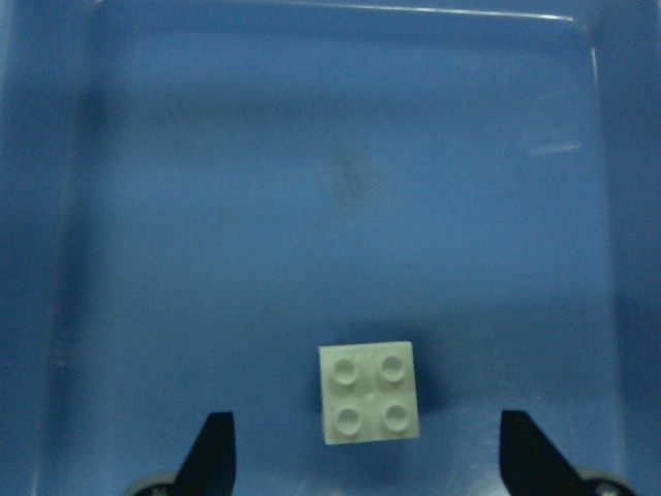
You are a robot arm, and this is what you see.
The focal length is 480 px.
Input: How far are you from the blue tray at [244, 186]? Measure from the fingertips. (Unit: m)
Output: 0.106
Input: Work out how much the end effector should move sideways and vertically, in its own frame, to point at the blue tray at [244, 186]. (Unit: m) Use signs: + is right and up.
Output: (-0.050, 0.079)
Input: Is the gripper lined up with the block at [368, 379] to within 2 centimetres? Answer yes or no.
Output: Yes.
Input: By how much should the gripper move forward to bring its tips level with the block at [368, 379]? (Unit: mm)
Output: 12
